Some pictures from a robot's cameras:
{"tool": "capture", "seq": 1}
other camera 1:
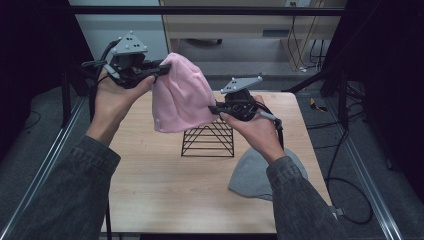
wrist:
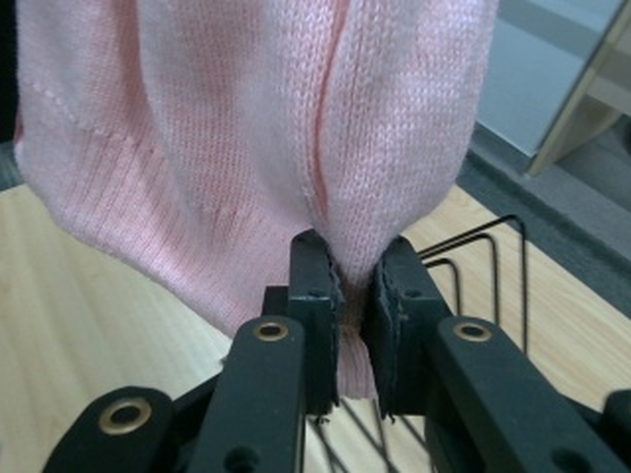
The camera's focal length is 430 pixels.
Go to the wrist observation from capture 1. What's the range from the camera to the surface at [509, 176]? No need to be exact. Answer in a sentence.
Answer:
The distance from the camera to the surface at [509, 176] comes out to 1453mm.
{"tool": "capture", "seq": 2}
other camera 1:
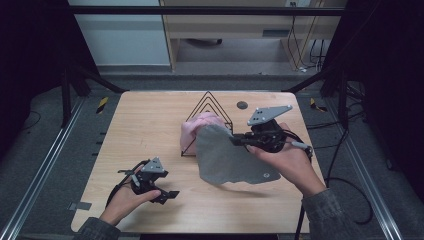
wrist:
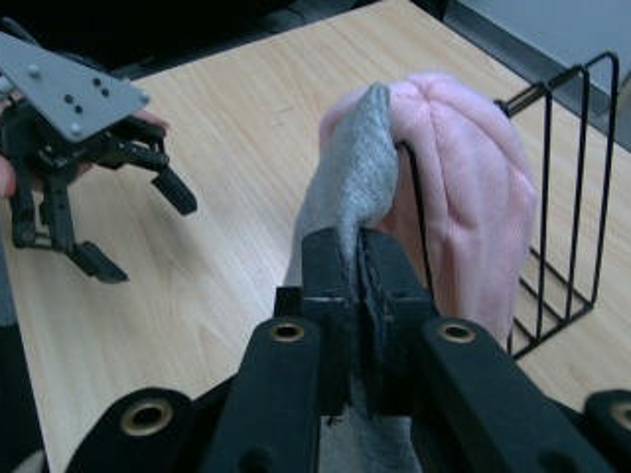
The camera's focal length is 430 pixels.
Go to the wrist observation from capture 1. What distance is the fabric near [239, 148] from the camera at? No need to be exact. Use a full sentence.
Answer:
The distance between the lens and the fabric near [239, 148] is 109mm.
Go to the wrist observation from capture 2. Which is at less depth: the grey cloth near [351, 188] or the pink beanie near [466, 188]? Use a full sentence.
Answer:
The grey cloth near [351, 188] and the pink beanie near [466, 188] differ in depth, and the closer of them is the grey cloth.
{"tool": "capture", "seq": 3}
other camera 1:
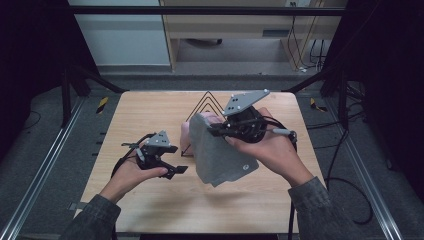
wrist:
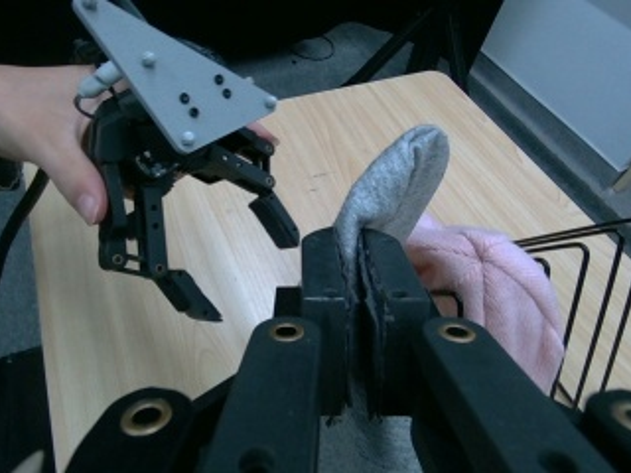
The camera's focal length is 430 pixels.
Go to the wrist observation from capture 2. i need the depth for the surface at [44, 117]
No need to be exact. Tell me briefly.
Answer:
From the lens, the surface at [44, 117] is about 237mm away.
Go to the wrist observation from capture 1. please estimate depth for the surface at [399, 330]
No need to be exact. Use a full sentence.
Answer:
The distance from the camera to the surface at [399, 330] is 75mm.
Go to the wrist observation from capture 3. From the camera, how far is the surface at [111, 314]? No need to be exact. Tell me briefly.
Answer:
The surface at [111, 314] sits 390mm from the camera.
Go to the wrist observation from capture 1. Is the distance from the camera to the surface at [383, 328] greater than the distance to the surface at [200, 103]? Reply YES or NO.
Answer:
NO
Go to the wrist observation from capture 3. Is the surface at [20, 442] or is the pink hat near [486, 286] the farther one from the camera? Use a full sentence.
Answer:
Ranking the surface at [20, 442] and the pink hat near [486, 286] by depth, the farther comes out as the surface at [20, 442].
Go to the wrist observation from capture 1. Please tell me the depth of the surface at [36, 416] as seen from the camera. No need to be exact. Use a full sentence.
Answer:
The photo places the surface at [36, 416] at a depth of 320mm.
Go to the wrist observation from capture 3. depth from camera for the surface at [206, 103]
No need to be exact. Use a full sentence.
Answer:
The z-distance from the camera to the surface at [206, 103] is 203mm.
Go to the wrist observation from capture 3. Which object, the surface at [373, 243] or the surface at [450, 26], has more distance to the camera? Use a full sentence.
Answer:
Between the surface at [373, 243] and the surface at [450, 26], the object deeper in the scene is the surface at [450, 26].
